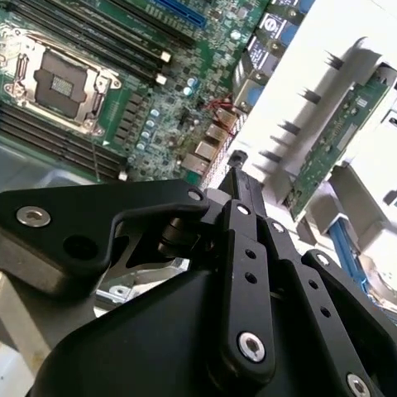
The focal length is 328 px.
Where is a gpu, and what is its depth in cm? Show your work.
Position in the image: (337, 133)
Opposite edges: (286, 205), (379, 75)
Apparent size = sqrt((379 - 286)^2 + (205 - 75)^2) = 160 px
True size: about 15.1 cm
Distance = focal length * true size / apparent size = 328 * 15.1 / 160 = 31.0 cm
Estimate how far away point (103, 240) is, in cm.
7.4
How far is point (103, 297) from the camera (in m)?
0.261
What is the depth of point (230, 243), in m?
0.091
